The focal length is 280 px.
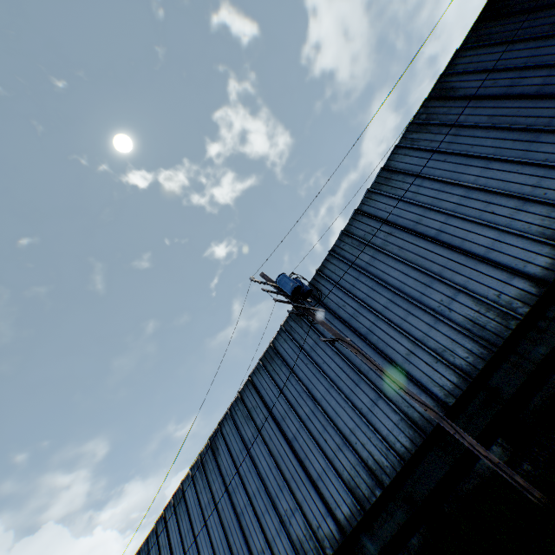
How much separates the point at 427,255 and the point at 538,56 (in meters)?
9.92

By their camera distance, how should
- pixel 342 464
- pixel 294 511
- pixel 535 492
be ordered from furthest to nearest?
1. pixel 294 511
2. pixel 342 464
3. pixel 535 492

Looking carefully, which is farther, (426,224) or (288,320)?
(288,320)

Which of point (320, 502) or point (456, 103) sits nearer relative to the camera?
point (320, 502)

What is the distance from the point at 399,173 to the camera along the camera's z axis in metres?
15.6

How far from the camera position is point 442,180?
13.7 metres

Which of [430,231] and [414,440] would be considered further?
[430,231]

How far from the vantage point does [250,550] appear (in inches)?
592

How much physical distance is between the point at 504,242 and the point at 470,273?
169cm

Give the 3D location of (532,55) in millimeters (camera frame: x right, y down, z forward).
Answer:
(11547, -10018, 12547)

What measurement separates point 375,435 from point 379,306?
19.3 feet

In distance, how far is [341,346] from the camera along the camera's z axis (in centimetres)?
1489

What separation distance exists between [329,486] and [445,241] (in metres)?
12.7

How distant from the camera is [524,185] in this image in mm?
11320

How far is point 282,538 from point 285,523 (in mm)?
716

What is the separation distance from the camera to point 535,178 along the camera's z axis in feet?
36.5

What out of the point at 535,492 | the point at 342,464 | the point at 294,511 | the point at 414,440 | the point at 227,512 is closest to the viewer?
the point at 535,492

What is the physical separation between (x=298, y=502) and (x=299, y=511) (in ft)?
1.14

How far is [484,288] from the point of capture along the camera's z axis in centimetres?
1123

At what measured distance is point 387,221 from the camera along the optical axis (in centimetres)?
1506

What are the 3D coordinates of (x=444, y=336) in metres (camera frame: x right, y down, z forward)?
(7.04, 2.47, 11.70)

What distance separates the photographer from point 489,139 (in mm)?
12781

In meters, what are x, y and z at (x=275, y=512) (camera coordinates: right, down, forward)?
(-0.11, 12.35, 14.55)
